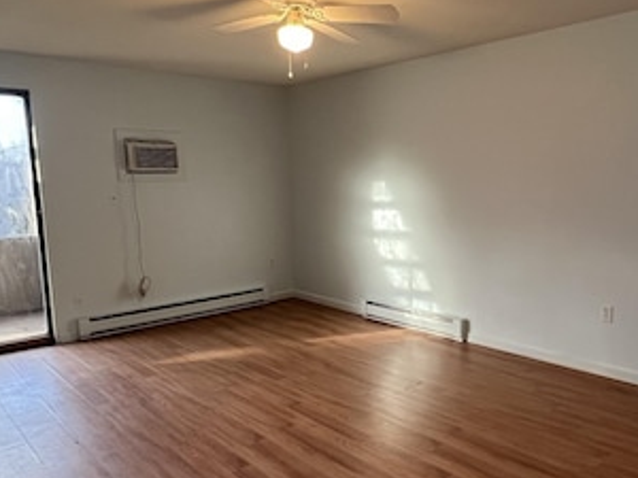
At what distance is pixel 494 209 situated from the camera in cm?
409

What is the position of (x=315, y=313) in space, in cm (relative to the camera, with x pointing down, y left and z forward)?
(78, -2, 564)

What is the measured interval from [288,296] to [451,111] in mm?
3014

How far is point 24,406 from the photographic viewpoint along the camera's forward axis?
3647 mm

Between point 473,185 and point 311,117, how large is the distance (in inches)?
89.0

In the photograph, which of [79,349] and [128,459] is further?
[79,349]

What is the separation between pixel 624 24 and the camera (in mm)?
3184

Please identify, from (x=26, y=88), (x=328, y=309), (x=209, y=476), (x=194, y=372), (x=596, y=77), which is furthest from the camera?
(x=328, y=309)

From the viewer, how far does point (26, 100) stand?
16.0ft

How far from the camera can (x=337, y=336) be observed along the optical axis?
4.76m

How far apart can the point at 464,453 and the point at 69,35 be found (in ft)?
12.5

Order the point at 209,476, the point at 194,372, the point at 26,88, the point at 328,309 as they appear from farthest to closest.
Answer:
the point at 328,309 > the point at 26,88 > the point at 194,372 > the point at 209,476

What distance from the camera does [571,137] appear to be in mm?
3526

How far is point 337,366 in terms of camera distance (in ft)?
13.1

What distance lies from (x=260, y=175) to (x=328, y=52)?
6.52 ft

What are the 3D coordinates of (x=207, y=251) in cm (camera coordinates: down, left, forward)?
(15, 108, 581)

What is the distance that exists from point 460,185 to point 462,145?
1.06ft

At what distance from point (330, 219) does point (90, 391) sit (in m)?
2.82

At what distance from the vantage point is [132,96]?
5.31m

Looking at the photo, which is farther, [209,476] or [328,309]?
[328,309]

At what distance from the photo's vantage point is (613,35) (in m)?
3.24

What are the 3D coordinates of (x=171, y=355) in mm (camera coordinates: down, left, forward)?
(939, 1116, 4507)

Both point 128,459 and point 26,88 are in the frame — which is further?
point 26,88
